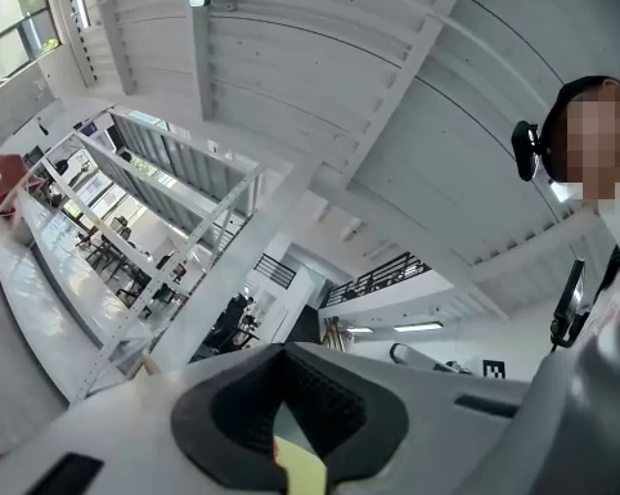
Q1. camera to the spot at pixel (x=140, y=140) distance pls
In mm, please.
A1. 1459 mm

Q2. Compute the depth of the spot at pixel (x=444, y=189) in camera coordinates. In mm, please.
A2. 1852 mm

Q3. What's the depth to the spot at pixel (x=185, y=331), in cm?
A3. 114.8 cm

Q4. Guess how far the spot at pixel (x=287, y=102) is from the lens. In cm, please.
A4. 180.1 cm

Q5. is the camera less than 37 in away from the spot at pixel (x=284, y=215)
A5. no

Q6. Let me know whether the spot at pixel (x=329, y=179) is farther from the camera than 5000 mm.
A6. no

